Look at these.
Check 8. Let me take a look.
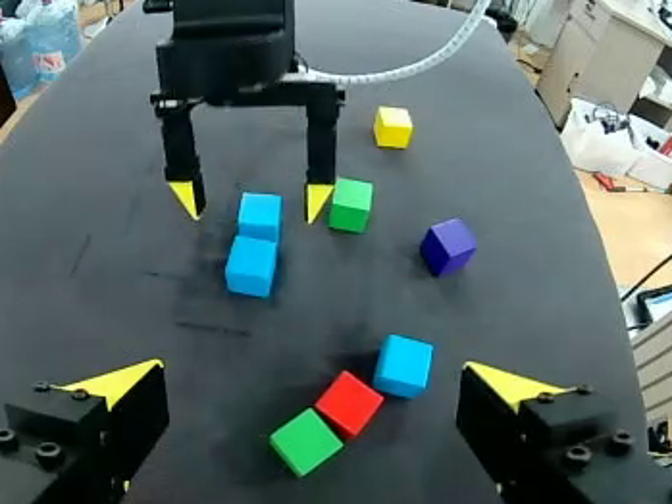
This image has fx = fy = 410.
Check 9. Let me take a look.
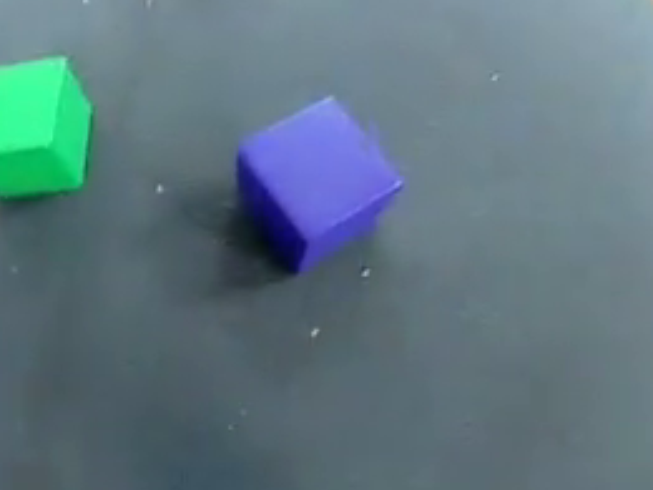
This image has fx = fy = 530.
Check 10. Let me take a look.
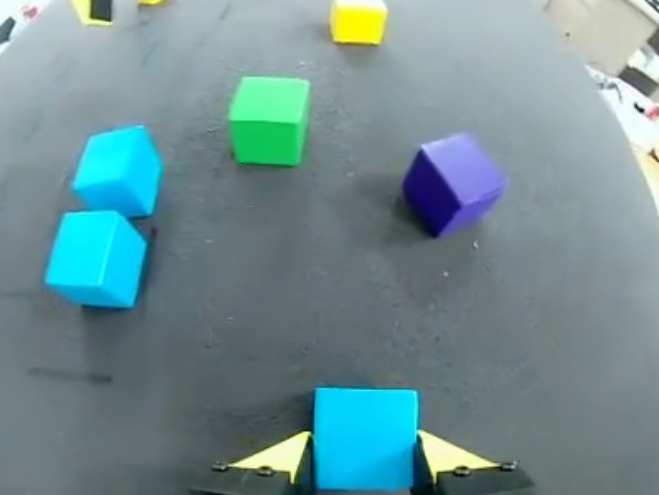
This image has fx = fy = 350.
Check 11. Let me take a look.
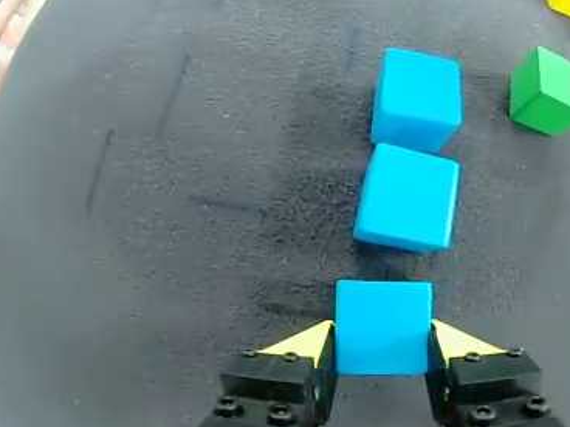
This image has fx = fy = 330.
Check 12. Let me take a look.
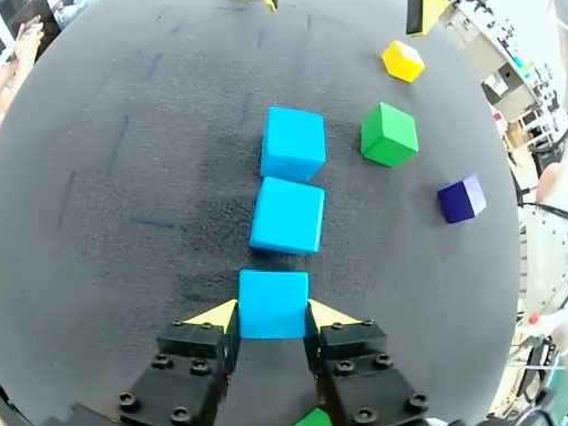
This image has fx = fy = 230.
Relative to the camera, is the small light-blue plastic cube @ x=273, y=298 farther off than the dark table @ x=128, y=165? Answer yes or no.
no
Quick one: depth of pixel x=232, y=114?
5.7 inches
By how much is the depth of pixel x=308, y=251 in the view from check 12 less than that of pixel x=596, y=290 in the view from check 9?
2.3 inches
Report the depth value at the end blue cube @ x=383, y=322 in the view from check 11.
3.6 inches
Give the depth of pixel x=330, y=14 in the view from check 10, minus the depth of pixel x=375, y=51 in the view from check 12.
1.3 inches
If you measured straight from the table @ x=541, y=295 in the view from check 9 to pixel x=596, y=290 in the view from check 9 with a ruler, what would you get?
0.9 inches
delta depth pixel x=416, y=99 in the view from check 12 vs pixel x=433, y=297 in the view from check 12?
1.9 inches
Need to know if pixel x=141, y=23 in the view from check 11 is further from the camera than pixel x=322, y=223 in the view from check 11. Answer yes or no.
yes
